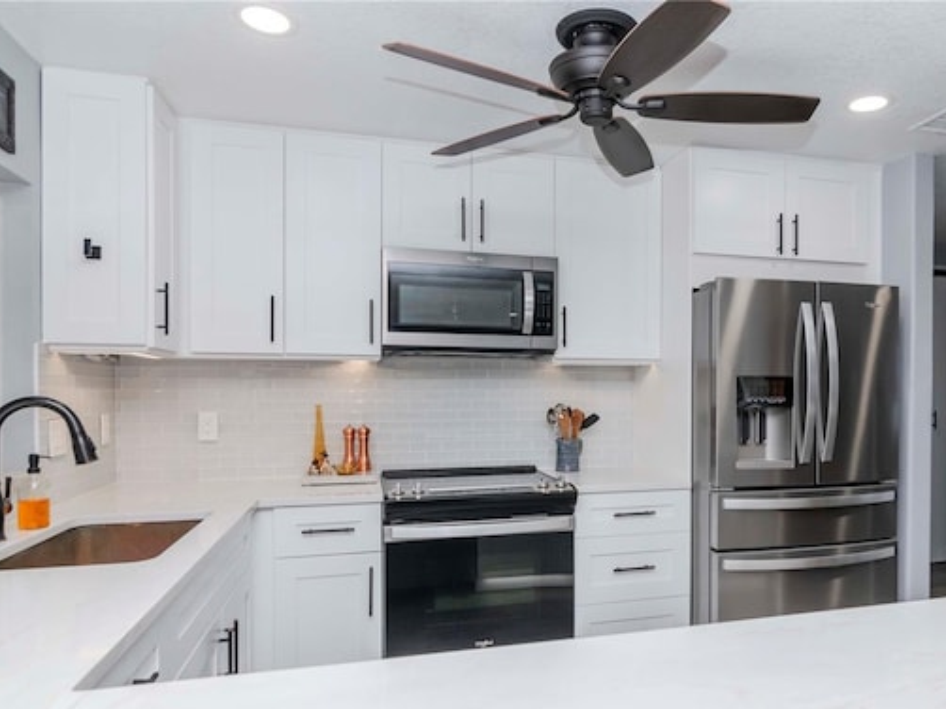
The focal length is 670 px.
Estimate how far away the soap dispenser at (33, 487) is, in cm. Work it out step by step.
Endpoints: (33, 452), (33, 531)
Physical size ≈ 21.6 cm
Size in pixels = 531 − 452 = 79 px
Distance = focal length × physical size / size in pixels = 670 × 21.6 / 79 = 183.2 cm
